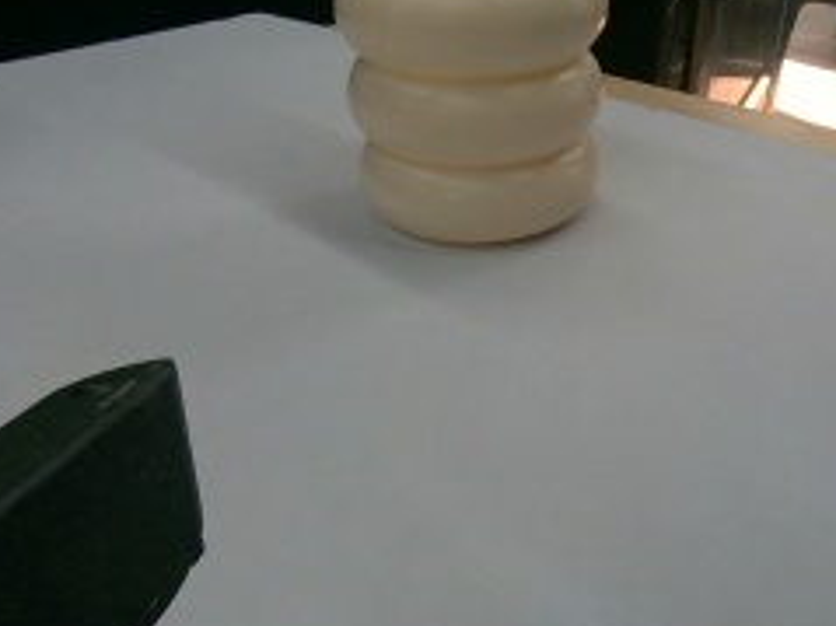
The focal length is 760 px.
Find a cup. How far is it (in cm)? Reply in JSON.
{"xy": [477, 110], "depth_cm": 27.5}
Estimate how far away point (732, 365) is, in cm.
24.5
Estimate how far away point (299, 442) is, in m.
0.218
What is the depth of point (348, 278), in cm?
29.3
